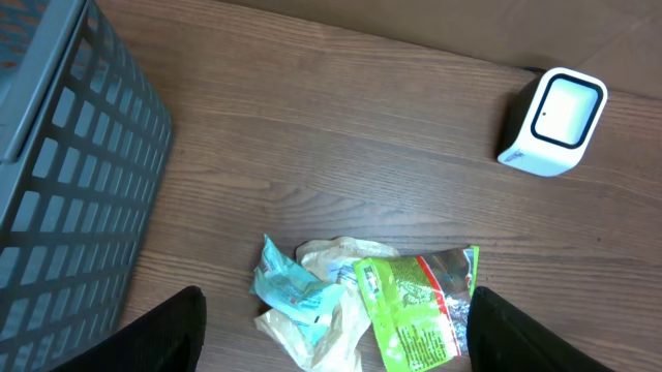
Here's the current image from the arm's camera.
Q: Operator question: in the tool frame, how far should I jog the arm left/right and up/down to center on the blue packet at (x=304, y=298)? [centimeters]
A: The gripper should go 3.1 cm left and 20.1 cm down.
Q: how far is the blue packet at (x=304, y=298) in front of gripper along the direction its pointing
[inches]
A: About 8.2 in, forward only.
